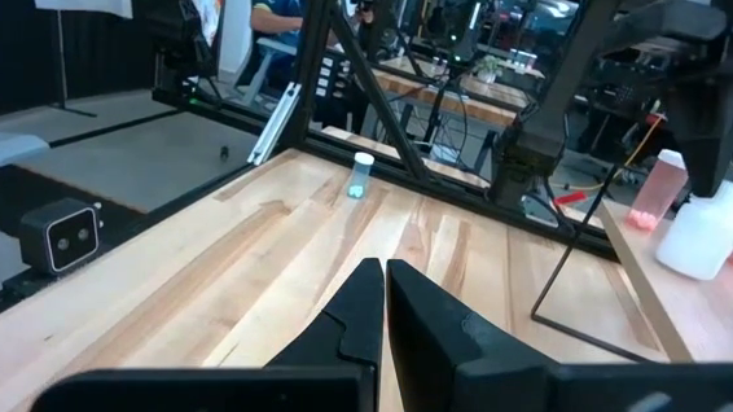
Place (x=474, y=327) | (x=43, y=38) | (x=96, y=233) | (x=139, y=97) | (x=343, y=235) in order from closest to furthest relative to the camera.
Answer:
(x=474, y=327)
(x=96, y=233)
(x=343, y=235)
(x=43, y=38)
(x=139, y=97)

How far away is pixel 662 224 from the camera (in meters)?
0.362

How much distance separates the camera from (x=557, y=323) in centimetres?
45.6

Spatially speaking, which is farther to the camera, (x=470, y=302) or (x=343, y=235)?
(x=343, y=235)

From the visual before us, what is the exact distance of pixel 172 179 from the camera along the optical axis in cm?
223.8

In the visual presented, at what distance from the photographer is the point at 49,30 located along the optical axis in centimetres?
251.3

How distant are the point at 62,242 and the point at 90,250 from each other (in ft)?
0.091

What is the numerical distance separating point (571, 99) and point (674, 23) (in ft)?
1.188

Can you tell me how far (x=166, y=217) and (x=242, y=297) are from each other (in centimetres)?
14.4

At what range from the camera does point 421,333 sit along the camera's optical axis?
2.89 inches

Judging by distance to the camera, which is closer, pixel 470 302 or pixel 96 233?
pixel 96 233

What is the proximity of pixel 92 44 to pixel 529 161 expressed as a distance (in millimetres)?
3198

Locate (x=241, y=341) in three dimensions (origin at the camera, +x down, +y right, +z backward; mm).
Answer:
(103, -96, -320)

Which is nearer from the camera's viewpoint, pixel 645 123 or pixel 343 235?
pixel 343 235

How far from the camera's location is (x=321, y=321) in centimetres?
7.2

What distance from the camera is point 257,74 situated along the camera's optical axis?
2.225m

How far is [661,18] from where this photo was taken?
0.753 ft

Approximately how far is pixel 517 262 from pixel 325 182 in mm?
286

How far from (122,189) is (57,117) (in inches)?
40.65

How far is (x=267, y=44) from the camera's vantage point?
206.0cm

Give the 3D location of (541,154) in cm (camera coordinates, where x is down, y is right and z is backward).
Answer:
(-7.2, 24.6, -60.3)

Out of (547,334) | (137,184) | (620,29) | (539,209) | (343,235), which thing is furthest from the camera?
(137,184)

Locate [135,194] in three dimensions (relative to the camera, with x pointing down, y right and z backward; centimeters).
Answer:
(-5.4, -112.2, -201.4)
